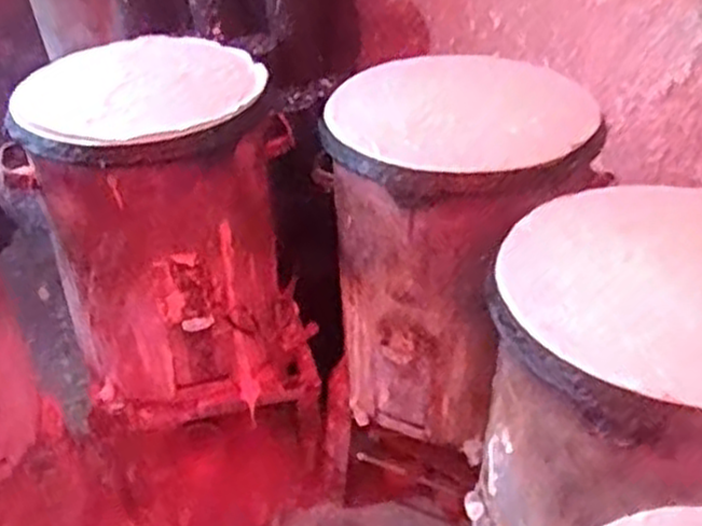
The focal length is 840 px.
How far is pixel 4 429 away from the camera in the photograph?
1258 millimetres

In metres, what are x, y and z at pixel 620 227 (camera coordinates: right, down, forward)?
(0.298, -0.039, 0.942)

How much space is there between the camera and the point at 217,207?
125.2 centimetres

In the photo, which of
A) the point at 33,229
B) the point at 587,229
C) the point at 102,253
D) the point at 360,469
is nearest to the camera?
the point at 587,229

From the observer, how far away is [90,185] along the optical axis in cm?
119.7

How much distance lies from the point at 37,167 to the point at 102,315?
0.269m

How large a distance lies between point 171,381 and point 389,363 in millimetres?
384

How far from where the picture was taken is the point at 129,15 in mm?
1727

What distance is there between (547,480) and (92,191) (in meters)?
0.745

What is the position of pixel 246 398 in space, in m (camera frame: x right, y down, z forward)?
(-0.184, 0.238, 1.463)

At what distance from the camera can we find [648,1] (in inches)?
61.42

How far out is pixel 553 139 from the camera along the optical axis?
1.110m

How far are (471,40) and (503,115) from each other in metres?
0.709

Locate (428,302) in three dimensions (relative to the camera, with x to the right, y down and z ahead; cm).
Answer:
(10.8, 5.5, 117.6)

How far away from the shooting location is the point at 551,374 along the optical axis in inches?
31.04

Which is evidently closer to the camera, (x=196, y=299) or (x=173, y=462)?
(x=196, y=299)

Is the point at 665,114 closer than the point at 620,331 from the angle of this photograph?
No

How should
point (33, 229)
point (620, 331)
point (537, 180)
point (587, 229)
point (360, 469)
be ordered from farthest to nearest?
point (33, 229) → point (360, 469) → point (537, 180) → point (587, 229) → point (620, 331)

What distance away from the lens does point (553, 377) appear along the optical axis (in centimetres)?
78.9

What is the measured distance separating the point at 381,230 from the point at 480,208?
14.2 cm

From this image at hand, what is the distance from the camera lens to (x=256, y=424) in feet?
4.929

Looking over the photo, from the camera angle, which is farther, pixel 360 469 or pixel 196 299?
pixel 360 469

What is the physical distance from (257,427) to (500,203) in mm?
655
